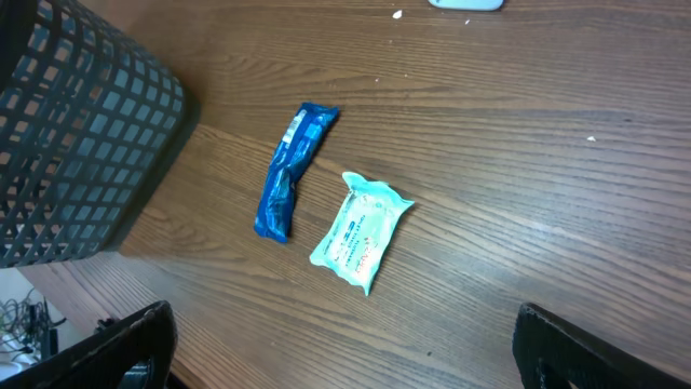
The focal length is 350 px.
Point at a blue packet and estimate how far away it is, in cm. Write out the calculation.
Pixel: (315, 117)
Endpoints: (264, 236), (317, 105)
Size in pixels = √((317 - 264)² + (236 - 105)²) = 141 px
Physical size ≈ 18.4 cm
Distance from the camera = focal length · physical size / size in pixels = 350 · 18.4 / 141 = 45.7 cm
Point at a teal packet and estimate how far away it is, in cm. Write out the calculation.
Pixel: (349, 252)
Endpoints: (336, 272), (381, 181)
Size in pixels = √((381 - 336)² + (272 - 181)²) = 102 px
Physical size ≈ 11.5 cm
Distance from the camera = focal length · physical size / size in pixels = 350 · 11.5 / 102 = 39.5 cm
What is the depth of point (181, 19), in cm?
66.0
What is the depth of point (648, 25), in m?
0.324
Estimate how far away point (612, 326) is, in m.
0.298
